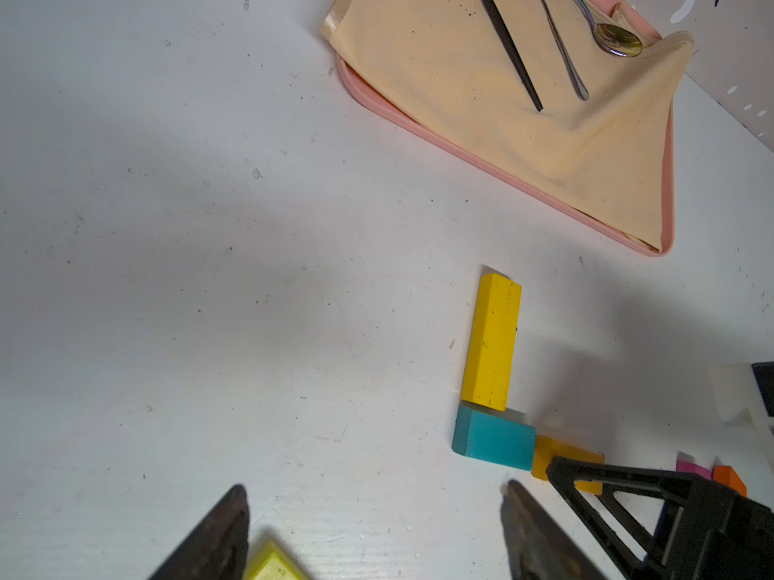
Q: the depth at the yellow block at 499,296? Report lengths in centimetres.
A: approx. 25.6 cm
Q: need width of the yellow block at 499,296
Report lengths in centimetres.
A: approx. 3.2 cm
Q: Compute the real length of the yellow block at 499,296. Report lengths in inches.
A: approx. 3.5 in
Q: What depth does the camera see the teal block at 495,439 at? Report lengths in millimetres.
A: approx. 235 mm
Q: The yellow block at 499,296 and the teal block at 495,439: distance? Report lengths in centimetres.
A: approx. 9.4 cm
